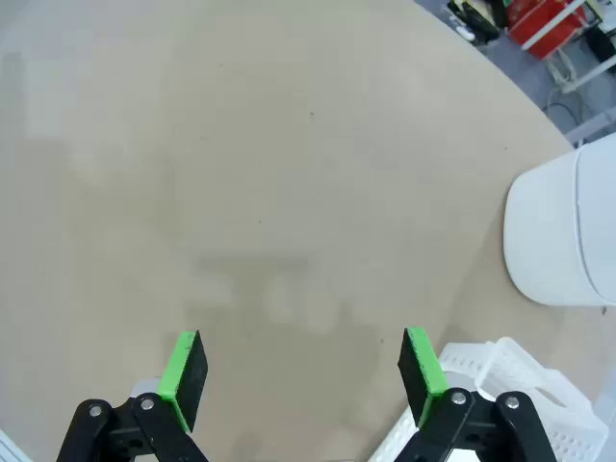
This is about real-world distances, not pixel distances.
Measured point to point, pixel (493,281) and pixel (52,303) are 36.9 cm apart.
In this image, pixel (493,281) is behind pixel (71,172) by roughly 5.3 cm.
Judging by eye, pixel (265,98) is 26.6 cm from the camera.
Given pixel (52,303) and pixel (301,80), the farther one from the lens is pixel (301,80).
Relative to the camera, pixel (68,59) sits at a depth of 23.9 cm.
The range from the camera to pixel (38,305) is 21.1 cm.
